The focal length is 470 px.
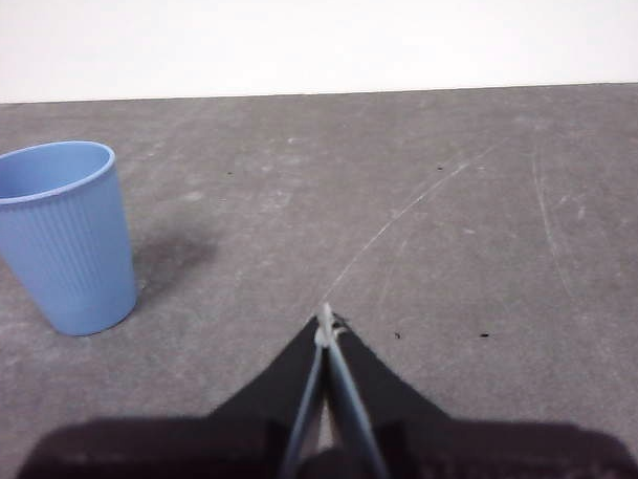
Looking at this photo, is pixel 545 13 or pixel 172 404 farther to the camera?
pixel 545 13

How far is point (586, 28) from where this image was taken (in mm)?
631

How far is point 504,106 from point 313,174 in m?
0.31

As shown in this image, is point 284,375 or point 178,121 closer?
point 284,375

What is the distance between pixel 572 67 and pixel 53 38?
74.3 cm

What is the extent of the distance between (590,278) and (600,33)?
47.3 centimetres

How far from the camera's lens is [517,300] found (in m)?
0.31

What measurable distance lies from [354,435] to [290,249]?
294mm

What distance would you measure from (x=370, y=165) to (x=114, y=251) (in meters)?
0.29

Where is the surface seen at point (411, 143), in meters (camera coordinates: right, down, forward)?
(0.106, -0.111, 0.542)

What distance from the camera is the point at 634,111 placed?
1.903 feet

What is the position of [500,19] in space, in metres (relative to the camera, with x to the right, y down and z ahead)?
(0.244, -0.297, 0.633)

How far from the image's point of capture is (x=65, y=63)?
710mm

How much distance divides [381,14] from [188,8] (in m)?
0.27

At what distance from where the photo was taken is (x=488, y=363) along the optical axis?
273mm

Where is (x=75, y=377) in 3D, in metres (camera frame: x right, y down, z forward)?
(-0.143, 0.082, 0.283)

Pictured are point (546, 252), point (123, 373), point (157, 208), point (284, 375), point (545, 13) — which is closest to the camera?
point (284, 375)

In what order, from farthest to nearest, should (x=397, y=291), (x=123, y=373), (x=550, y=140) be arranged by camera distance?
(x=550, y=140) → (x=397, y=291) → (x=123, y=373)

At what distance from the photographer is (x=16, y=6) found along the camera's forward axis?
668 millimetres

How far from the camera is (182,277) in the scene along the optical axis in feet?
1.18

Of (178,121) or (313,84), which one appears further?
(313,84)

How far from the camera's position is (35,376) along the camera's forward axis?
0.936 ft

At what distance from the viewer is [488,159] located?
0.49m
